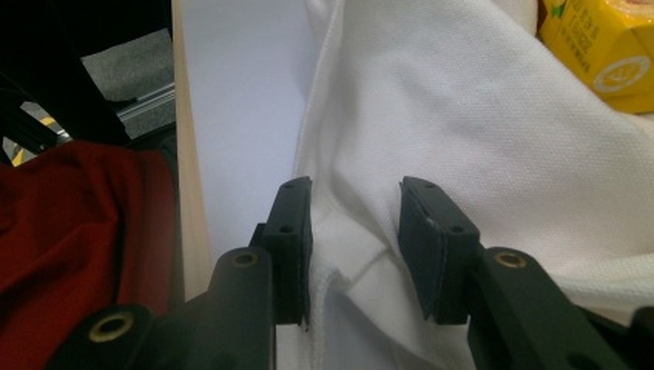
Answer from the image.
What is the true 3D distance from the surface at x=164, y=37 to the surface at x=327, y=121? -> 1581 millimetres
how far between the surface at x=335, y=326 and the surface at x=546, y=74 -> 88 millimetres
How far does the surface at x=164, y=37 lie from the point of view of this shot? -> 1423 millimetres
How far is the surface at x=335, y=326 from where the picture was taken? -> 101 millimetres
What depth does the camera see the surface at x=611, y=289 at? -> 72 millimetres
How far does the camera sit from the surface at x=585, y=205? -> 81 millimetres
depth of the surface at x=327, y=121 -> 135 millimetres
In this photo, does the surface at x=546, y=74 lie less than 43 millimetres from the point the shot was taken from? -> no
